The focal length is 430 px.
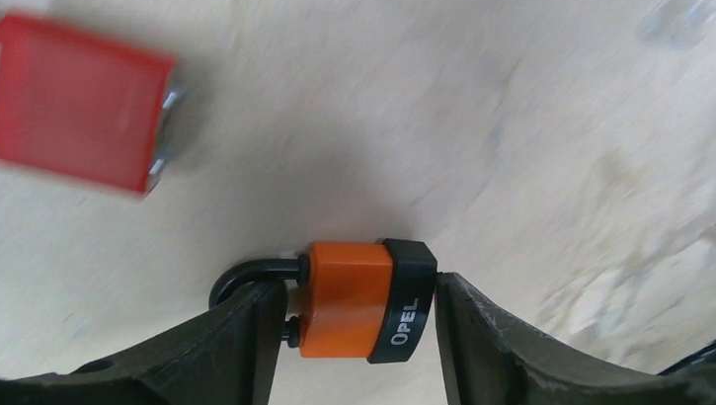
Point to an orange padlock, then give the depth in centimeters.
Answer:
(346,300), 14.0 centimeters

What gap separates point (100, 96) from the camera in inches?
3.70

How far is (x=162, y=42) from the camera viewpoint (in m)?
0.110

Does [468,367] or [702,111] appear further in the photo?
[702,111]

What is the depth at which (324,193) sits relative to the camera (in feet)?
0.468

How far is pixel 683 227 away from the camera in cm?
21.0

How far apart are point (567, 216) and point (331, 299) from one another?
0.369 ft

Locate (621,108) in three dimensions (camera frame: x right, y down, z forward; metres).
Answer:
(0.105, -0.037, 0.162)

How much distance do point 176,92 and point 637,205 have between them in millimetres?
198

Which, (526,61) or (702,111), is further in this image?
(702,111)

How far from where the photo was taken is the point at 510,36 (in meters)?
0.136

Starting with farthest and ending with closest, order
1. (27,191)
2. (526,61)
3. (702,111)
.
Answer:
(702,111) → (526,61) → (27,191)

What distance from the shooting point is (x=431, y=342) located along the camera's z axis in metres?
0.193

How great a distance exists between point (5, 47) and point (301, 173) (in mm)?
74

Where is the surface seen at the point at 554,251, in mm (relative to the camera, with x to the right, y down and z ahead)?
(90, 22, 189)

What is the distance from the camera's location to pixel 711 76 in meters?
0.168

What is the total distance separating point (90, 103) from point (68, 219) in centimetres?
4.6

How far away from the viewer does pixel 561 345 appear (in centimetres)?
8.2
